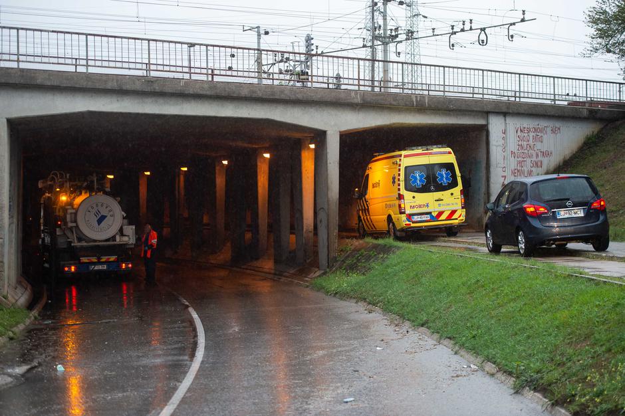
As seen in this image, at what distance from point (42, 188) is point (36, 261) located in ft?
28.2

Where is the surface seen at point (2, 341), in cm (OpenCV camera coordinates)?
(-528, 227, 1239)

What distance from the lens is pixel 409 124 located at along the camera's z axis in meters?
24.4

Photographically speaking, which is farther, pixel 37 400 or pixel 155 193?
pixel 155 193

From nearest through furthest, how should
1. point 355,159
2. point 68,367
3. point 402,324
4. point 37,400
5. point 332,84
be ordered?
point 37,400
point 68,367
point 402,324
point 332,84
point 355,159

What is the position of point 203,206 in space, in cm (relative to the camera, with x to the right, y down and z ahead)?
(-576, -9, 3831)

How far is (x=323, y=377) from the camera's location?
8.97 metres

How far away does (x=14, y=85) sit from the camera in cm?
1723

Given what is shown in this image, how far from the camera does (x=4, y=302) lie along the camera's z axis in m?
16.3

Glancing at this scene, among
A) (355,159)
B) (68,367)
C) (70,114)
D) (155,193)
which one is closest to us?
(68,367)

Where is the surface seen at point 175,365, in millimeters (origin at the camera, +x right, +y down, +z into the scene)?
(-1891, 2186, 10062)

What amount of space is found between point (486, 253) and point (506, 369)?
8971 millimetres

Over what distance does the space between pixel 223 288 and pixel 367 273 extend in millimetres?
5265

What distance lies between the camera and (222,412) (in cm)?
735

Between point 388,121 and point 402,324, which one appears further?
point 388,121

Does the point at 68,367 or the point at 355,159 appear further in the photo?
the point at 355,159

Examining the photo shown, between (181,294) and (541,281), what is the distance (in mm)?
12294

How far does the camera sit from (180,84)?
19484 mm

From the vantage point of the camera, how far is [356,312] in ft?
50.6

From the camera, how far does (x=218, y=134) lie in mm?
24953

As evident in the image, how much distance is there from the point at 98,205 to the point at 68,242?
5.28ft

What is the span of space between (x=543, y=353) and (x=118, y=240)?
65.2 feet

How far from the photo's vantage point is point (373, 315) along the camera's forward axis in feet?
47.9
